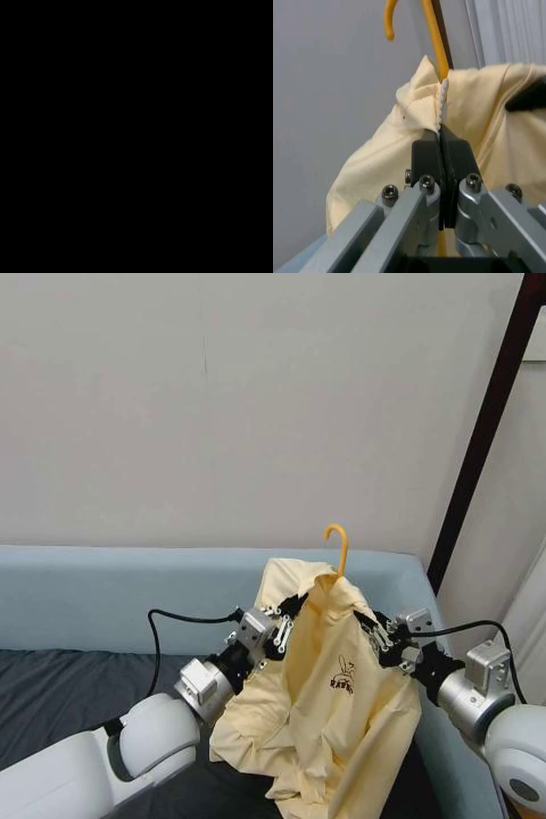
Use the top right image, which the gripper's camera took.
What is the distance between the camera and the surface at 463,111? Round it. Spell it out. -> seven inches
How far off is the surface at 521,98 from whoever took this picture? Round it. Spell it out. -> seven inches
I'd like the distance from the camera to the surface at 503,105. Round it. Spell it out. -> seven inches
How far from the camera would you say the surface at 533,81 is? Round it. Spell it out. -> seven inches
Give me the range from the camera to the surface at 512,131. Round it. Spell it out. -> seven inches
